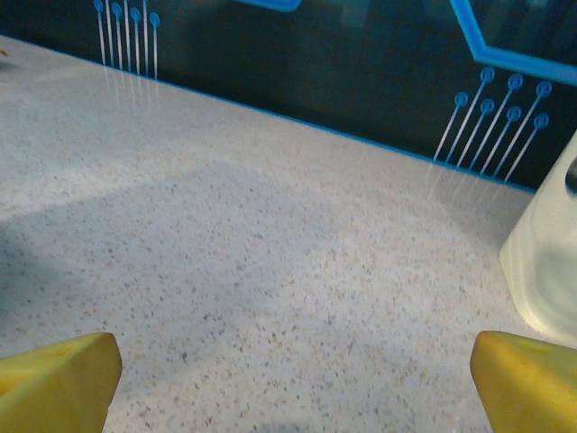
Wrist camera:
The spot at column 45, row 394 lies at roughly 68 mm from the camera.
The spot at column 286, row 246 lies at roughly 312 mm from the camera.
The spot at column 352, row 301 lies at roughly 274 mm from the camera.
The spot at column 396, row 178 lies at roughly 458 mm from the camera.
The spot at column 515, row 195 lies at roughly 478 mm from the camera.
